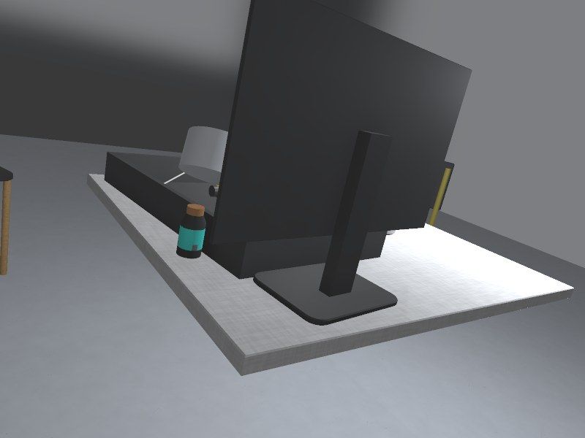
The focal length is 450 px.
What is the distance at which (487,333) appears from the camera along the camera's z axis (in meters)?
2.446

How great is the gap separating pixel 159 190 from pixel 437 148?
567 mm

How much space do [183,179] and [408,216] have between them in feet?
2.288

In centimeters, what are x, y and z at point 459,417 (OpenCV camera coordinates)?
(62.9, 74.8, 168.3)

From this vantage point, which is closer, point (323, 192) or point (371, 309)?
point (323, 192)

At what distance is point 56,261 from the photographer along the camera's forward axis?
2188mm

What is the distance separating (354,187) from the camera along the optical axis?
685mm

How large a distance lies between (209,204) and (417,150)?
54.8cm

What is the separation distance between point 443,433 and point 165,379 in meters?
0.990

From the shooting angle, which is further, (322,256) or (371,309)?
(322,256)

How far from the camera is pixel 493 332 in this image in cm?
248.3

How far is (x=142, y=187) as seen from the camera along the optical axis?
0.993 m

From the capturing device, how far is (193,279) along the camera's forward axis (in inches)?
27.83

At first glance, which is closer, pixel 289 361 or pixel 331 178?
pixel 289 361

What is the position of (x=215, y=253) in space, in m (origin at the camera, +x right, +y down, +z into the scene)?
(-0.137, 0.062, 0.794)

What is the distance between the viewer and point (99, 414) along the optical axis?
1.327 meters

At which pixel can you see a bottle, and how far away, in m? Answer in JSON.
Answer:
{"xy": [191, 232], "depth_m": 0.770}

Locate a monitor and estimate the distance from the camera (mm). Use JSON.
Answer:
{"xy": [329, 149], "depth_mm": 650}

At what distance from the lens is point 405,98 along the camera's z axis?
2.384ft
